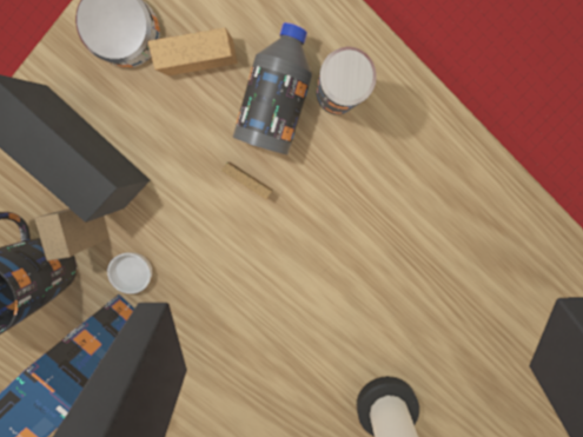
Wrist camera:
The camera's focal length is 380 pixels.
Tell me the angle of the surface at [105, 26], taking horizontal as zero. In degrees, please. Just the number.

0

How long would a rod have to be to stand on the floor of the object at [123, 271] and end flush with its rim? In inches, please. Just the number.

0.5

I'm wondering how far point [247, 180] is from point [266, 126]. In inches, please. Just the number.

3.3

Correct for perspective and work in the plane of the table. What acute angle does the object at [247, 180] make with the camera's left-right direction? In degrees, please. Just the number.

33

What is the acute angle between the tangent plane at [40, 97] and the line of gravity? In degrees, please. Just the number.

0

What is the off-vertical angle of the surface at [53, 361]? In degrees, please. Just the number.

0

